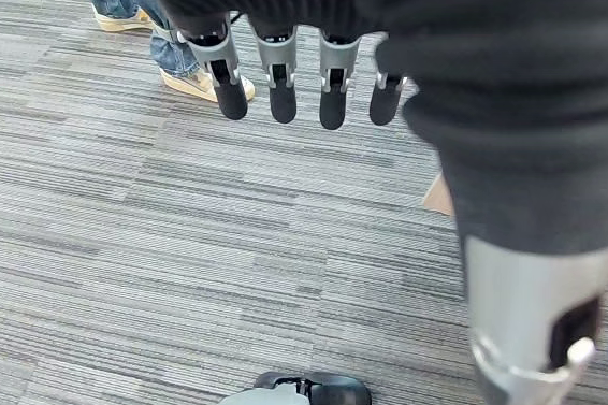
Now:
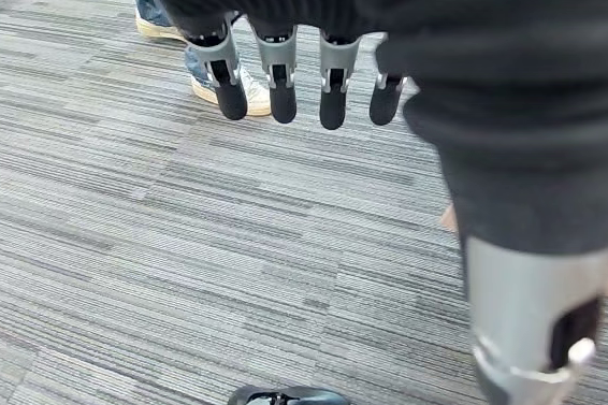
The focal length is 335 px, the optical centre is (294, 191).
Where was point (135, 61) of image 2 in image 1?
[97, 51]
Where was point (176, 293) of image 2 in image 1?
[171, 292]
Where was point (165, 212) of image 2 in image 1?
[149, 211]
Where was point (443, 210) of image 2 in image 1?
[424, 190]
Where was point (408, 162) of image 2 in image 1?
[388, 144]
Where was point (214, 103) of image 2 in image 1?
[187, 93]
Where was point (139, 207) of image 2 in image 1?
[121, 208]
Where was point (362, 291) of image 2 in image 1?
[352, 274]
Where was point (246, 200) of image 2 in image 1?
[231, 193]
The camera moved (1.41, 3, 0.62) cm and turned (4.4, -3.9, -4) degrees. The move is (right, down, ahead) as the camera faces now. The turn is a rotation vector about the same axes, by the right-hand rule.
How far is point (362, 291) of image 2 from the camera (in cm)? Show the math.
Same point in image 1: (352, 274)
Lens distortion: small
With the camera's turn undone = (352, 274) rotated by (-4.4, 3.9, 4) degrees = (370, 308)
Shift in y = 308 - 291 = 17 px
Pixels from centre = 308 - 191 = 117 px
Depth = (focal length × move down - pixels from centre × move ahead) / shift = (335 × 3 - 117 × 0.62) / 17 = (1005 - 72.54) / 17 = 932.46 / 17 = 54.9 cm
